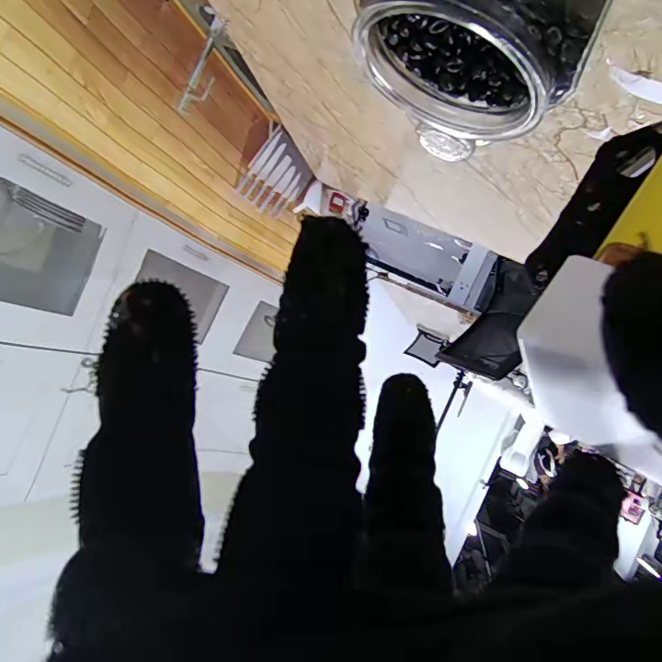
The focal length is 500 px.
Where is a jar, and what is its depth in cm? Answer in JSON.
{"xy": [524, 38], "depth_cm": 19.7}
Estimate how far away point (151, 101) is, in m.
0.648
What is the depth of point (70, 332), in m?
0.643
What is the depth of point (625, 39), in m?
0.340
